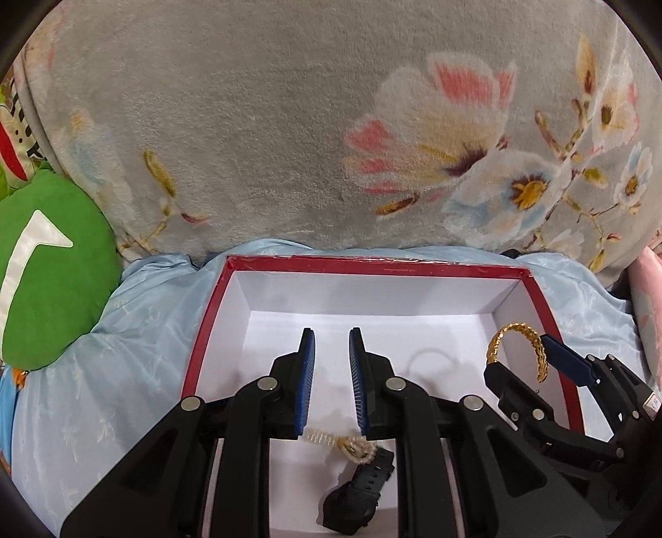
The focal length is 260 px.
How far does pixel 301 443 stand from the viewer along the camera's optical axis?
191mm

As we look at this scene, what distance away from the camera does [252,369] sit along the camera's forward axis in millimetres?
240

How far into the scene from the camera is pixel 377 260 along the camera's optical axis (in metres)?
0.226

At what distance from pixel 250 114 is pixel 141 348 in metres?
0.286

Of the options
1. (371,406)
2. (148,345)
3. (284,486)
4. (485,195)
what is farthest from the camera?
(485,195)

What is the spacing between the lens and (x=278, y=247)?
0.338 metres

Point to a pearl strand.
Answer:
(342, 443)

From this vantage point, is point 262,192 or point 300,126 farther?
point 262,192

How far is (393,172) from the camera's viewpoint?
0.258 meters

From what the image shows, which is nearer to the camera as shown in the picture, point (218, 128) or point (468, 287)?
point (218, 128)

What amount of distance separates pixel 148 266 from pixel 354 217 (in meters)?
0.327

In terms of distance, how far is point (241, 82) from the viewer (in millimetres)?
171

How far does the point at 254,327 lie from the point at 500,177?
1.147 ft

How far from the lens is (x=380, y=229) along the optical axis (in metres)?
0.333

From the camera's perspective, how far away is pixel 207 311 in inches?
7.31

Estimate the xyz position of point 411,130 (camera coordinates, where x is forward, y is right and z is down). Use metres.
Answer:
(0.215, 0.078, -0.136)

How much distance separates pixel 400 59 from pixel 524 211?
28.4cm

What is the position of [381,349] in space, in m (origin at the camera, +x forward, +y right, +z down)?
(0.261, 0.054, 0.086)
